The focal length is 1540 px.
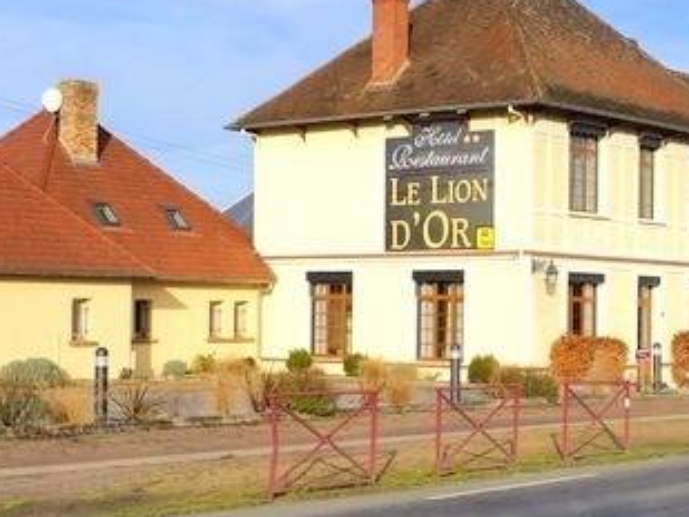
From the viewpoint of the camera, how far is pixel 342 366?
3764 cm

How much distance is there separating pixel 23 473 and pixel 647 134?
23440 millimetres

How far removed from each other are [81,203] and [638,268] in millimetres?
14101

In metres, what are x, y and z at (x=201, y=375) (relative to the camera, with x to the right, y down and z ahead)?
(-3.33, 2.76, 36.62)

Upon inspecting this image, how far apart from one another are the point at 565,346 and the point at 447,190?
483cm

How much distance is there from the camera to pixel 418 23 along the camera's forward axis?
128 feet

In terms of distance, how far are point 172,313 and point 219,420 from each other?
648 inches

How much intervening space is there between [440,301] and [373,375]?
22.6 feet

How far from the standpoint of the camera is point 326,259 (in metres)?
39.0

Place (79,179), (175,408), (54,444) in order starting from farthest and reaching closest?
(79,179) > (175,408) > (54,444)

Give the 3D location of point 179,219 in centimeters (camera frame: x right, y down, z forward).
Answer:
(-437, -103, 4172)

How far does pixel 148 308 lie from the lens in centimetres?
3860

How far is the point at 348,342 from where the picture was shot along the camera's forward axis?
126ft

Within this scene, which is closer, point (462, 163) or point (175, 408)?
point (175, 408)

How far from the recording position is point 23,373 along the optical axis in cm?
3238

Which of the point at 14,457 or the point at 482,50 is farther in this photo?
the point at 482,50

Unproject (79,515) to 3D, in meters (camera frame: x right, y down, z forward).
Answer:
(-2.43, 2.37, 14.37)

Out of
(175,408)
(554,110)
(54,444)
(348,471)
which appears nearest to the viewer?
(348,471)

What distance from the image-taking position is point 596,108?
34.8 meters

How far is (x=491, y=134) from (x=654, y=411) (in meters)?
9.92

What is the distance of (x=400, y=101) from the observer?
36623 millimetres

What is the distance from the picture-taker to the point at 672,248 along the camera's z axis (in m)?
37.9

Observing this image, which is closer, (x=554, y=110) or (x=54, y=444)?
(x=54, y=444)
